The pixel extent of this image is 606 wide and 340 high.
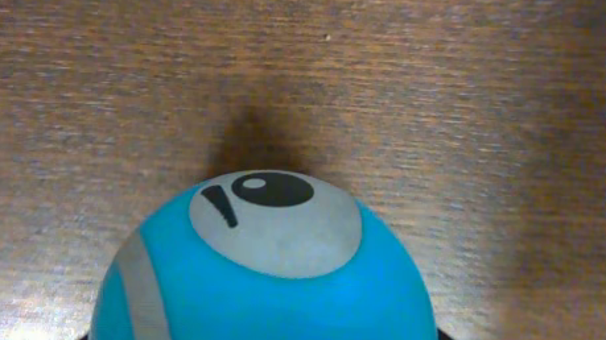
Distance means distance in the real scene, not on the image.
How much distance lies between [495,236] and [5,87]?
0.122 m

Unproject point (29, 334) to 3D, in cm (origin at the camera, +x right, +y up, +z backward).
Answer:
(-7.2, -4.4, -10.6)

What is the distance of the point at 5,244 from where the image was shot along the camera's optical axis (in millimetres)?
101

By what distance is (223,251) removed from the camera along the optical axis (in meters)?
0.066

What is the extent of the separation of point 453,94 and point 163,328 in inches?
3.10

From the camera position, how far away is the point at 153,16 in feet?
0.306

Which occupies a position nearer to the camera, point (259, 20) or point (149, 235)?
point (149, 235)

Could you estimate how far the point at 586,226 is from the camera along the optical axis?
4.26 inches

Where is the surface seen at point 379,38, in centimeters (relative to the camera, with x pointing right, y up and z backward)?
(1.7, 2.9, -9.7)

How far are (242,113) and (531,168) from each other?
0.069 meters

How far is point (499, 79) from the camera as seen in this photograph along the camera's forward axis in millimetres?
100

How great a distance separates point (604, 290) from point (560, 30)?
0.065 m

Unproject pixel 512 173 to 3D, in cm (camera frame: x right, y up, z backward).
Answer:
(4.9, -0.1, -10.5)

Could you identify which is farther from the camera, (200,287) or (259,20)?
(259,20)

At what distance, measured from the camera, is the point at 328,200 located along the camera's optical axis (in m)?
0.079

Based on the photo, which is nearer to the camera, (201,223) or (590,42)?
(201,223)

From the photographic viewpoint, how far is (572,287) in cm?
11.1

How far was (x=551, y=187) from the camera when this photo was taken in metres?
0.106

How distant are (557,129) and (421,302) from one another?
58 mm

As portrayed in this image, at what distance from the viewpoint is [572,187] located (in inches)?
4.18

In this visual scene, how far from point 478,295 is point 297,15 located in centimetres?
8.1
